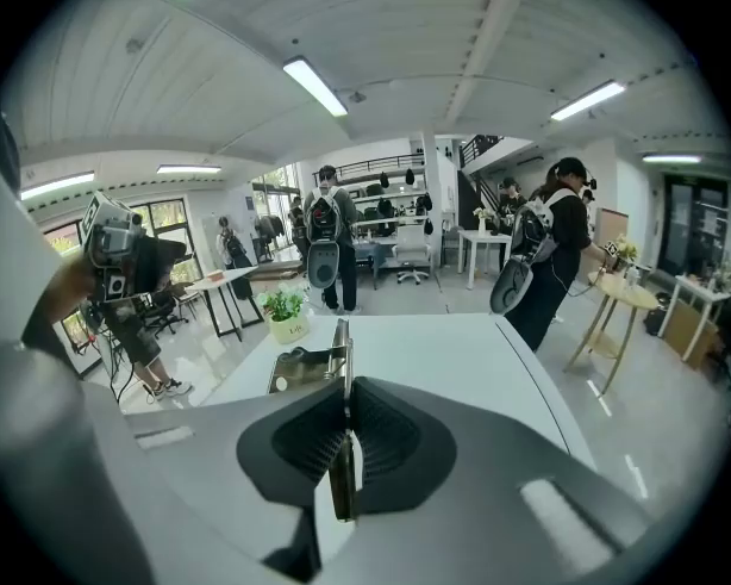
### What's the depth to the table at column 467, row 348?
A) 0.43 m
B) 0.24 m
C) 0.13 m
A)

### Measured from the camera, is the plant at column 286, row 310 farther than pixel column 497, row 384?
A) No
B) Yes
B)

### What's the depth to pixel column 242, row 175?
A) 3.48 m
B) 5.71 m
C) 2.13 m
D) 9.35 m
A)

